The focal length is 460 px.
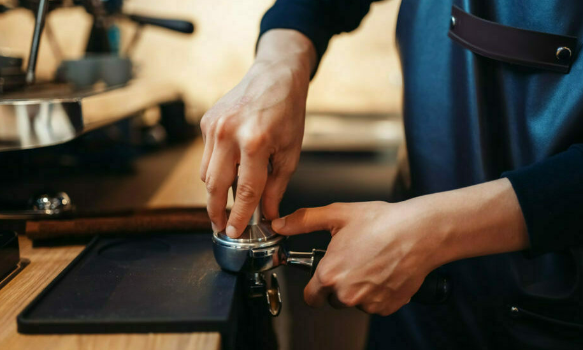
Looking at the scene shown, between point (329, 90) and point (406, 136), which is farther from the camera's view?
point (329, 90)

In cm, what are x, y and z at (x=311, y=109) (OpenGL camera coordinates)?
(6, 21, -147)

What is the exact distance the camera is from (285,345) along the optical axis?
1281 mm

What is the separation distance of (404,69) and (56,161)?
2.45 ft

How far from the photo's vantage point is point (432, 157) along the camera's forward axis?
653mm

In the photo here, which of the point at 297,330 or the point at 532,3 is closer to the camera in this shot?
the point at 532,3

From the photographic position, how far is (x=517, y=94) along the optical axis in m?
0.55

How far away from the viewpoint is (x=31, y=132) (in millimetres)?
589

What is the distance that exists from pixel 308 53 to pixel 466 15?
0.21 m

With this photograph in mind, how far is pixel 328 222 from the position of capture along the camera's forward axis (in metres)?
0.49

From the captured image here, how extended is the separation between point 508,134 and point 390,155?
739mm

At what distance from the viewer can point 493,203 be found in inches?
17.6

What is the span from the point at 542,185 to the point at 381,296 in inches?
7.5

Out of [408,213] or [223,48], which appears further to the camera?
[223,48]

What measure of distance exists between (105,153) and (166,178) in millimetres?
173

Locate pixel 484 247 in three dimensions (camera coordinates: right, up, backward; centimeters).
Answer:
(19, -7, -46)

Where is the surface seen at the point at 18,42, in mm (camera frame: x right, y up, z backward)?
(-800, 389, -1367)

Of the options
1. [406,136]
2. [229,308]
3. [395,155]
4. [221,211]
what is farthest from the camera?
[395,155]

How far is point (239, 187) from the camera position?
46 cm

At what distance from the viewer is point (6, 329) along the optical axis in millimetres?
397

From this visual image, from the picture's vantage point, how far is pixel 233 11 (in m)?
1.40

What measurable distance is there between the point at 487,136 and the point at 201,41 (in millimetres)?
1044

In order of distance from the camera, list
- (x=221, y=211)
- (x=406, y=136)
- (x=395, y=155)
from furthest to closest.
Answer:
(x=395, y=155), (x=406, y=136), (x=221, y=211)
